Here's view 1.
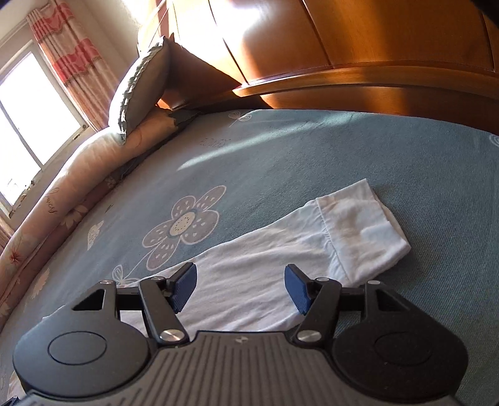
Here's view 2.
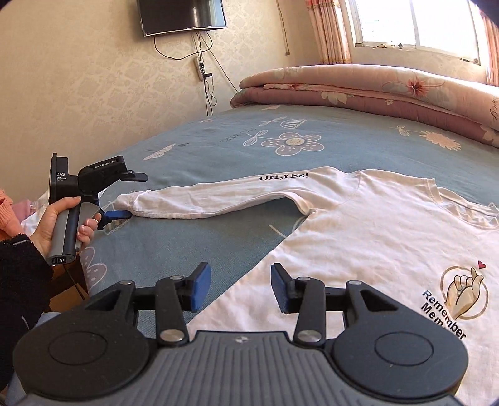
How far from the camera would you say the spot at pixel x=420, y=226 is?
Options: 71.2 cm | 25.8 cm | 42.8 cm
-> 25.8 cm
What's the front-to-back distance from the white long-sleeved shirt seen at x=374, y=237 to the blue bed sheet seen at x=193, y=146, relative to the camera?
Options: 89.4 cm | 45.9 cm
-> 45.9 cm
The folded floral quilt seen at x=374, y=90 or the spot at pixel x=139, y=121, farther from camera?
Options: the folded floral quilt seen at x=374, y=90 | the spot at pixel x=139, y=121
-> the spot at pixel x=139, y=121
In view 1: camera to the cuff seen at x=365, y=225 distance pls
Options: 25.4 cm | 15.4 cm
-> 15.4 cm
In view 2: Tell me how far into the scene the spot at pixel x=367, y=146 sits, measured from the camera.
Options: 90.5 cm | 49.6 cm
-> 49.6 cm
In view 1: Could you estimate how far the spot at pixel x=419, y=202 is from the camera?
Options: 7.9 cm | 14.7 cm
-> 14.7 cm
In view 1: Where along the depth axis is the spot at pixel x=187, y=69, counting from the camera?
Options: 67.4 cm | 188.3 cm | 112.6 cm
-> 67.4 cm
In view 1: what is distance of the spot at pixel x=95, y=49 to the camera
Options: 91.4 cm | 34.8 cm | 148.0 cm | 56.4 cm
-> 148.0 cm
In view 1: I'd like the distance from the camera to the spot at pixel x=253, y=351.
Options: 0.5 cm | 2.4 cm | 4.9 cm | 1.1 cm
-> 4.9 cm
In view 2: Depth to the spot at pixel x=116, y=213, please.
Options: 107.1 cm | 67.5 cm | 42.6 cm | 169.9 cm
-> 42.6 cm
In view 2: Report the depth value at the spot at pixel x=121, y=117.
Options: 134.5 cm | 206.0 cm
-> 134.5 cm
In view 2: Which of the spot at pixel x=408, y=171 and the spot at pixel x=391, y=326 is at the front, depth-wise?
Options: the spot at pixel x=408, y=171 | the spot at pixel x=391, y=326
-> the spot at pixel x=391, y=326
